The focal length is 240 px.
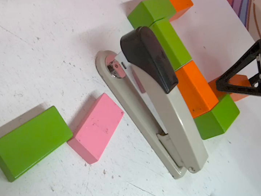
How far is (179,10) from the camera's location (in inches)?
14.57

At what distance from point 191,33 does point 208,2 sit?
13.0 centimetres

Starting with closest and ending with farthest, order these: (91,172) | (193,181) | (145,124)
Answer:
(91,172) → (145,124) → (193,181)

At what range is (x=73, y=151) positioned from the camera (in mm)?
202

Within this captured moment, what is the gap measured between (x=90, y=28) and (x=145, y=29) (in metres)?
0.074

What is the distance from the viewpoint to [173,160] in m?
0.267

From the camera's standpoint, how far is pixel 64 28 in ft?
0.827

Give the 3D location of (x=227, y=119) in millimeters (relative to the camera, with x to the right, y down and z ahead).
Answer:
(112, 26, 326)

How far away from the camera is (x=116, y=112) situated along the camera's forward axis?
0.232 metres

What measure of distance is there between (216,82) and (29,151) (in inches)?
11.16

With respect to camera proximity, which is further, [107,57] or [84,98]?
[107,57]

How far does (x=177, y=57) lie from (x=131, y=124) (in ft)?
0.342

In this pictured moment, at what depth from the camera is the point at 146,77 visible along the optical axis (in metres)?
0.240

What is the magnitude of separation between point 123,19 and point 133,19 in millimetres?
14

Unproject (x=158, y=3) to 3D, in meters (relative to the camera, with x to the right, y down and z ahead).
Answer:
(0.031, -0.113, 0.339)

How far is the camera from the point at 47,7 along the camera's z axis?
24.9cm

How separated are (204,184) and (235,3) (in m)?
0.478

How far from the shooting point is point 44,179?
17.5 cm

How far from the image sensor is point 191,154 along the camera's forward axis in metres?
0.252

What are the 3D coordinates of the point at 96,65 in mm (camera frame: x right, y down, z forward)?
(-38, -32, 259)

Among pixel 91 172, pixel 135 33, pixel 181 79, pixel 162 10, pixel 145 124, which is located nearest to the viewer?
pixel 91 172

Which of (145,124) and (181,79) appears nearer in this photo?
(145,124)

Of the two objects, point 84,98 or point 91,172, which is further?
point 84,98
